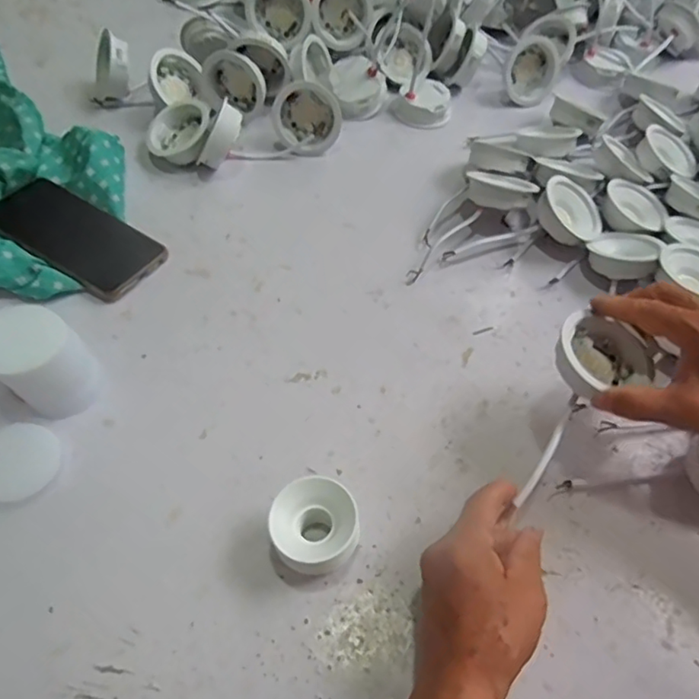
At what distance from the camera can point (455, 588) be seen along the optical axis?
11.91 inches

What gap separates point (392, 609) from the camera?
1.221ft

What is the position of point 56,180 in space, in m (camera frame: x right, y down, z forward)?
(-0.285, -0.164, 0.597)

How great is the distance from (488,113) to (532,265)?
0.250 m

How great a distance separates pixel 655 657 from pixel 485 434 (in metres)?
0.191

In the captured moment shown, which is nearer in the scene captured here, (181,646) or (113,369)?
(181,646)

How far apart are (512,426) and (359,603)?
0.607ft

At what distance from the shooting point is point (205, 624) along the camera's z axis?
0.368 metres

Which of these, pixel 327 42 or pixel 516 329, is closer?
pixel 516 329

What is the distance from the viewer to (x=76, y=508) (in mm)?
413

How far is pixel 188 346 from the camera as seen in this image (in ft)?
1.642

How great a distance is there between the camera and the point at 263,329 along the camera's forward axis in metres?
0.511

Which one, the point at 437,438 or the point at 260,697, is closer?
the point at 260,697

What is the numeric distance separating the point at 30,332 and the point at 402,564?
0.312m

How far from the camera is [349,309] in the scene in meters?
0.523

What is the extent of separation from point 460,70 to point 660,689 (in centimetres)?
66.8

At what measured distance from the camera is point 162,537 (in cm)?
39.9

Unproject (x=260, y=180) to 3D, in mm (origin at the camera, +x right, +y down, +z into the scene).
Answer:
(-92, -177, 631)

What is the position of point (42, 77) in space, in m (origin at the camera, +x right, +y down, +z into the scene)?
(-0.356, -0.314, 0.721)

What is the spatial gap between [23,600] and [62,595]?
2.2 centimetres

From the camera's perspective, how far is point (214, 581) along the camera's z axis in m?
0.384

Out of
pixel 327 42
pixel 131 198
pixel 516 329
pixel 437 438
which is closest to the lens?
pixel 437 438

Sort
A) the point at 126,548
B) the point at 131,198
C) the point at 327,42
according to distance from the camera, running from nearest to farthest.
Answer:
the point at 126,548
the point at 131,198
the point at 327,42
